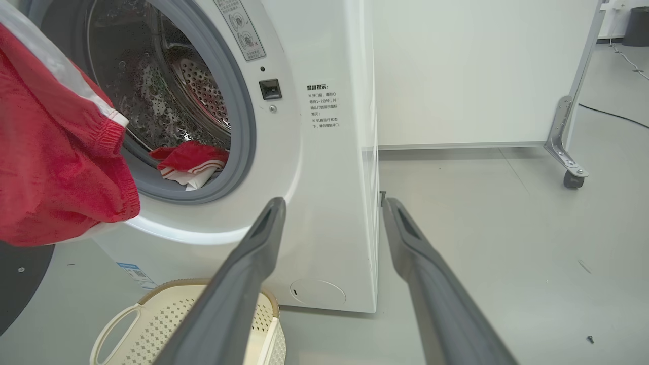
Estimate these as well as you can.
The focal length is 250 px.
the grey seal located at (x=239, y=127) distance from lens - 28.2 centimeters.
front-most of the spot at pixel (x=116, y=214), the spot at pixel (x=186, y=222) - The spot at pixel (x=116, y=214).
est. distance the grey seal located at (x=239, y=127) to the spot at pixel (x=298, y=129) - 7.3 centimeters.
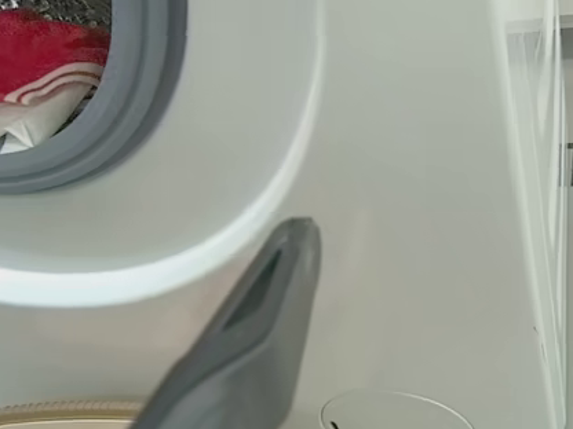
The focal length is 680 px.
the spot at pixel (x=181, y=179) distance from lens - 34.8 centimeters.
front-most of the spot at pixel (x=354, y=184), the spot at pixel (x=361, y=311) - The spot at pixel (x=354, y=184).
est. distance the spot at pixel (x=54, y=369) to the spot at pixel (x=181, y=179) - 20.1 centimeters.
